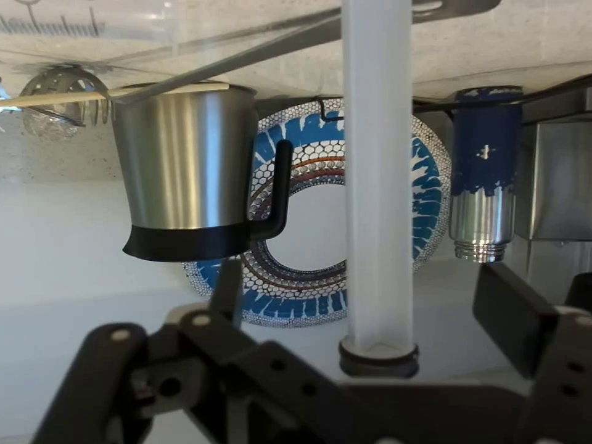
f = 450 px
Question: Which sits closer to the camera, point x=243, y=158 or point x=309, y=383, in this frame?
Answer: point x=309, y=383

Question: Quick one: depth of point x=432, y=267 (cm)? Just the number.
Answer: 83.0

Question: Of the two, point x=41, y=106 and point x=445, y=271, which one is farther back?
Answer: point x=445, y=271

Question: What is the distance between the camera and point x=100, y=99 (cm)? Just the number.
Answer: 32.7

